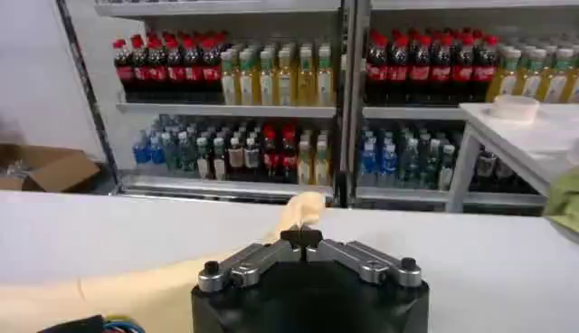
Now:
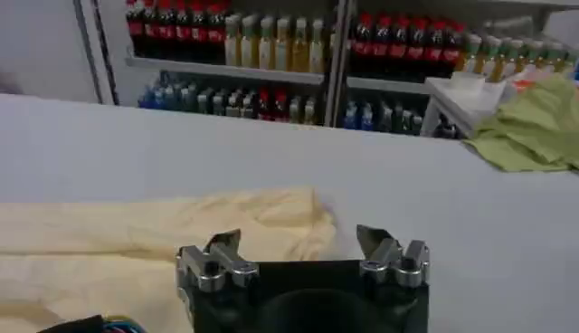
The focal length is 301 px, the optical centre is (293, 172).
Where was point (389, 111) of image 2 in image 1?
[414, 142]
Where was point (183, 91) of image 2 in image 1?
[181, 135]
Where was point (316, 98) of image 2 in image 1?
[328, 131]
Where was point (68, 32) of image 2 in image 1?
[67, 78]
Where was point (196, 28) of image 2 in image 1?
[190, 67]
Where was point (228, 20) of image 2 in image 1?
[224, 55]
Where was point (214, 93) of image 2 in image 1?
[215, 134]
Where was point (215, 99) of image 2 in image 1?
[216, 141]
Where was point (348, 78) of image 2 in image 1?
[364, 108]
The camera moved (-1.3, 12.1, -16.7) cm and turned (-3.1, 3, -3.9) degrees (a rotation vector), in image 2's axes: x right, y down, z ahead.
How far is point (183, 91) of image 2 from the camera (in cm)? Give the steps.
Match in image 1: (181, 135)
Lens distortion: small
With the camera's turn undone = (181, 135) rotated by (3.1, -3, 3.9) degrees = (165, 109)
Disparity in x = 165 - 183 = -18 px
Pixels from centre = 165 - 293 = -128 px
Depth = (focal length * move right - pixels from centre * move ahead) / disparity = (301 * (-1.3) - (-128) * (-16.7)) / (-18) = (-391.3 - 2137.6) / (-18) = -2528.9 / (-18) = 140.5 cm
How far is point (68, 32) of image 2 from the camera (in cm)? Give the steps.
Match in image 1: (67, 78)
Lens distortion: small
With the camera's turn undone = (67, 78) rotated by (3.1, -3, 3.9) degrees = (44, 39)
Disparity in x = 44 - 68 = -24 px
Pixels from centre = 44 - 293 = -249 px
Depth = (focal length * move right - pixels from centre * move ahead) / disparity = (301 * (-1.3) - (-249) * (-16.7)) / (-24) = (-391.3 - 4158.3) / (-24) = -4549.6 / (-24) = 189.6 cm
